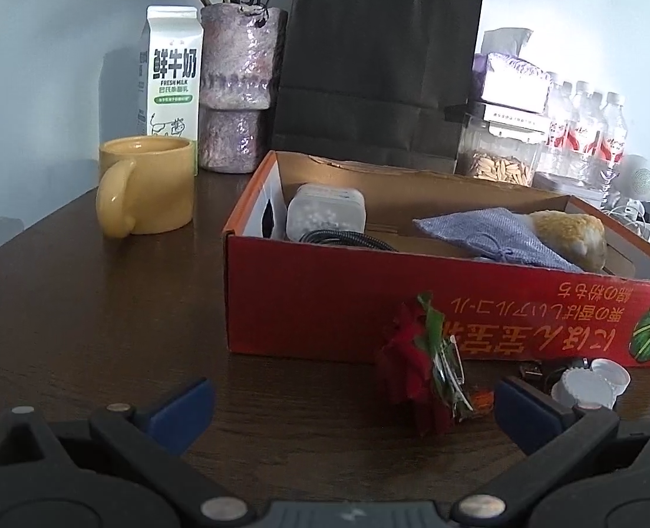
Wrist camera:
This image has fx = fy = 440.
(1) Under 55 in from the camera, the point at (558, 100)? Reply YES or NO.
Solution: YES
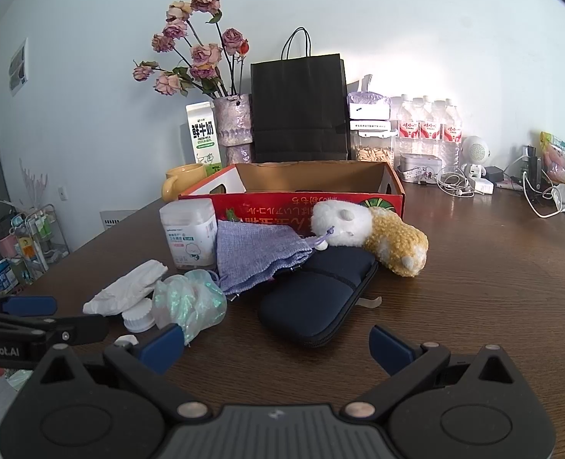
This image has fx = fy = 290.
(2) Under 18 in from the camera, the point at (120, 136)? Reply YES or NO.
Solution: NO
